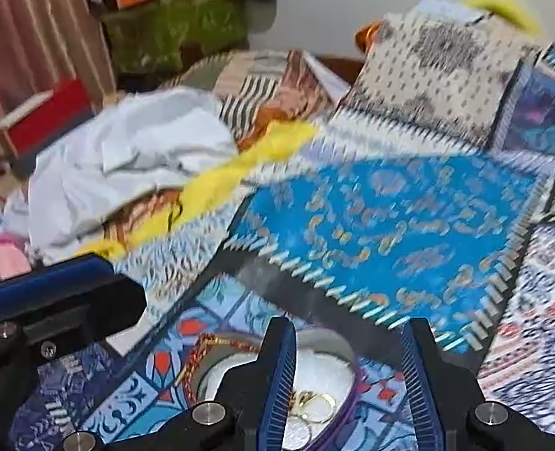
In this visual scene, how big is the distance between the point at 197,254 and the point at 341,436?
20.4cm

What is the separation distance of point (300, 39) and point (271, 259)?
1.561 meters

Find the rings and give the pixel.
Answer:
(314, 403)

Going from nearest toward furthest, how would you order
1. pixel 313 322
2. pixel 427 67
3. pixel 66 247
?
pixel 313 322, pixel 427 67, pixel 66 247

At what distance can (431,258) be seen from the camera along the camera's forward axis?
30.1 centimetres

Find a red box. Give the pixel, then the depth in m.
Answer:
(41, 116), 1.022 m

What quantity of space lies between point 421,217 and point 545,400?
0.191 metres

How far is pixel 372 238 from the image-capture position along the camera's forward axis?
0.331 metres

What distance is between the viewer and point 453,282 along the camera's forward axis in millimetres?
282

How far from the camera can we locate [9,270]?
579 millimetres

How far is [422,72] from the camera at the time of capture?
1.836 feet

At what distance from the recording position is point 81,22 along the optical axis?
1495 mm

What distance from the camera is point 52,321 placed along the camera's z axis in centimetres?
11.0

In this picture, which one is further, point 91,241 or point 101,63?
point 101,63

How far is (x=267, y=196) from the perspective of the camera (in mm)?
369

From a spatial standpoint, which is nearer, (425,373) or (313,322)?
(425,373)

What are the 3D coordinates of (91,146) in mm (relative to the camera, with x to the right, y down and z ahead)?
(-367, -151, 780)

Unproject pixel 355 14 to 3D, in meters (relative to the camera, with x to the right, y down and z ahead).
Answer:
(0.270, -0.791, 1.462)

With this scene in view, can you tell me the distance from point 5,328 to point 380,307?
9.47 inches
